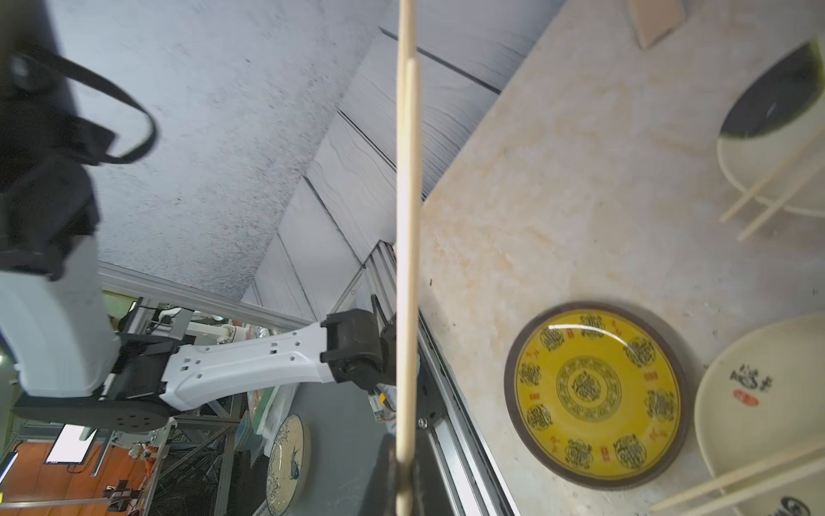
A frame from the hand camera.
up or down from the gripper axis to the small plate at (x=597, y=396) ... Down.
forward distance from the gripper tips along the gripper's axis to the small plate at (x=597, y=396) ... 12.9 cm.
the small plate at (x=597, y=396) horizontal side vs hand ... Right.
